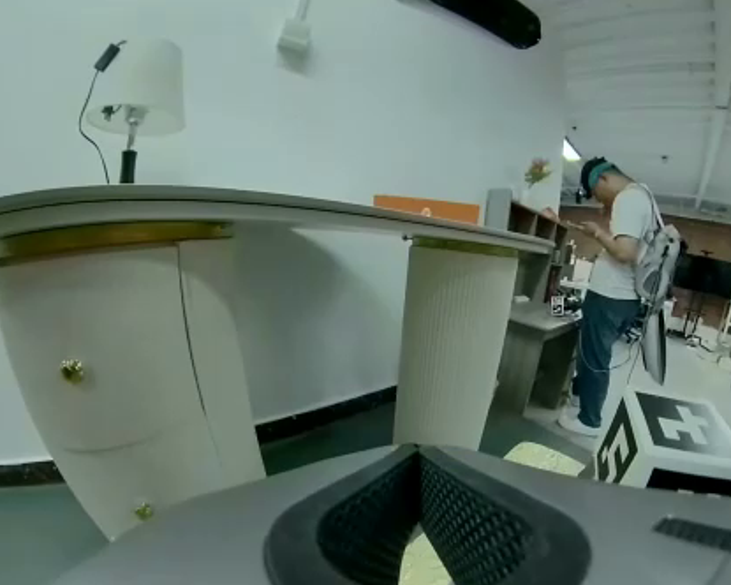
[INFO] the white column @ (457, 342) distance to camera: 58.2 cm
[INFO] distance from camera to point (545, 293): 154.3 cm
[INFO] point (546, 199) depth: 155.4 cm
[INFO] point (381, 166) depth (from camera): 92.9 cm
[INFO] point (601, 295) observed depth: 104.1 cm
[INFO] more distant: point (310, 392) or point (605, 125): point (605, 125)
